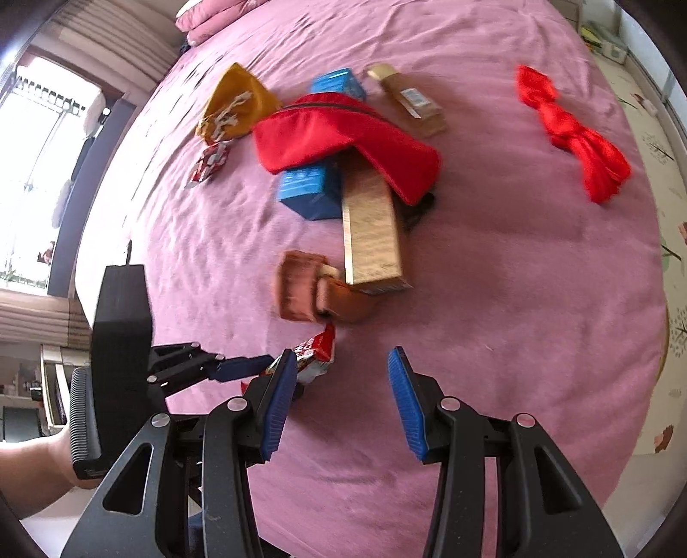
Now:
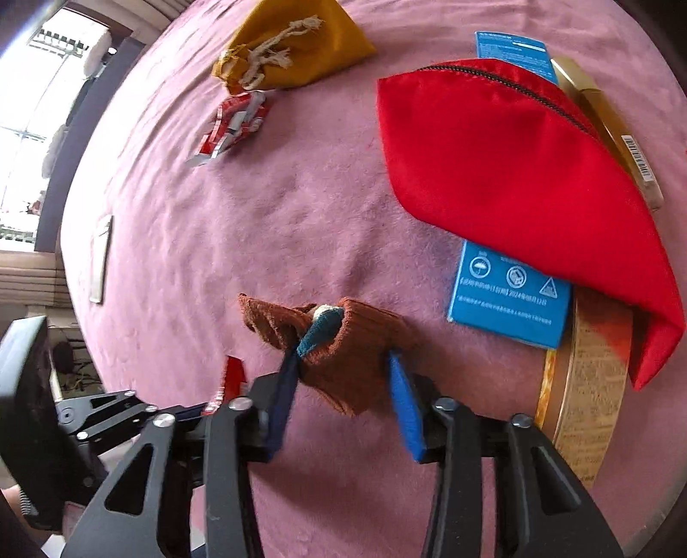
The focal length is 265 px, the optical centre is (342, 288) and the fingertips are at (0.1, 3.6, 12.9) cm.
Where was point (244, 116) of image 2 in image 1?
[215, 157]
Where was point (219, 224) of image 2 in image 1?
[204, 216]
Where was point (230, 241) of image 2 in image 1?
[210, 222]
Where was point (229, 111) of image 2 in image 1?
[207, 155]
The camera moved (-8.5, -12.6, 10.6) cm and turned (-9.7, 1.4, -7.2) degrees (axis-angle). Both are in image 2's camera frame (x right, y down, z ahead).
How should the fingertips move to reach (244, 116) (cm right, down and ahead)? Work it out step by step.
Match in image 1: (215, 157)
Lens distortion: too large to triangulate
Depth by eye ≈ 17.4 cm
Right of the camera ≈ -8.1 cm
Down from the camera ≈ -14.2 cm
From the fingertips = (right, down, depth) − fingertips = (-8.1, -14.2, 17.4) − (0.1, 3.6, 12.9) = (-8.2, -17.8, 4.5) cm
Between the fingers? no
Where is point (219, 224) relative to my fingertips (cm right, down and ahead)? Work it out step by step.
Match in image 1: (204, 216)
Lens distortion: too large to triangulate
Depth by eye ≈ 19.3 cm
Right of the camera ≈ -9.9 cm
Down from the camera ≈ -5.2 cm
From the fingertips = (right, down, depth) − fingertips = (-9.9, -5.2, 19.3) − (0.1, 3.6, 12.9) = (-10.0, -8.8, 6.4) cm
Between the fingers? no
